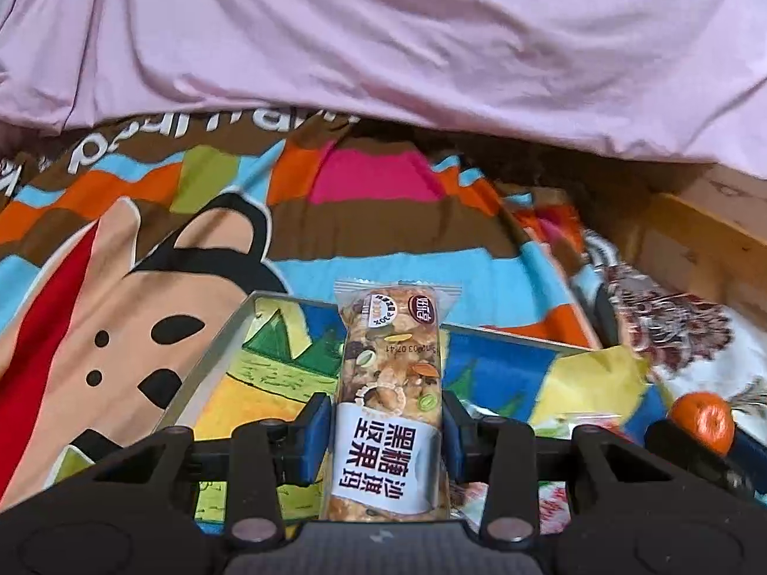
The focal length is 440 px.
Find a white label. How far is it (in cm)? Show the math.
Position in the image: (385, 462)
Edge pixels: (333, 455), (439, 463)
Span in the image = √((439 - 333)² + (463 - 455)²) = 106 px
Actual span ≈ 3.1 cm
Distance from the camera = focal length · actual span / span in the image = 440 · 3.1 / 106 = 12.9 cm
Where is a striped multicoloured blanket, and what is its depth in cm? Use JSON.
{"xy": [379, 236], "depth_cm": 43.3}
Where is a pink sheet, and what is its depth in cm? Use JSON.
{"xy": [379, 7], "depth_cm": 47.8}
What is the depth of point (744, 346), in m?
0.301
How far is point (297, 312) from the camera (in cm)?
37.9
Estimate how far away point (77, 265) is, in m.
0.312
